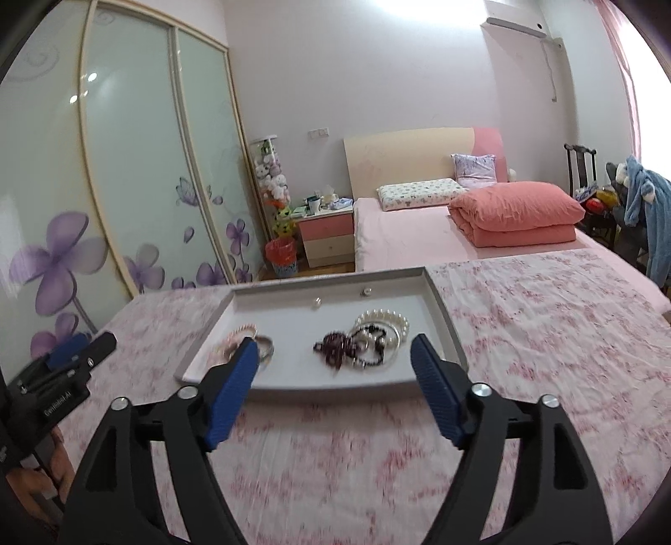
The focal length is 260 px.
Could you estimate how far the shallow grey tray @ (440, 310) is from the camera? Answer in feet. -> Approximately 1.0 feet.
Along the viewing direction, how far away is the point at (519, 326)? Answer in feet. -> Roughly 0.8 feet.
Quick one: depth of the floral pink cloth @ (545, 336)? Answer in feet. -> About 0.8 feet from the camera.
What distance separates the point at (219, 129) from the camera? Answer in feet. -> Looks like 5.4 feet.
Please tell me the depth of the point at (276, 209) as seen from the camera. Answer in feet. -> Its depth is about 7.1 feet.
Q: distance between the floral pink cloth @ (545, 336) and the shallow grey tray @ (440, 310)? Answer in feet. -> Looks like 0.5 feet.
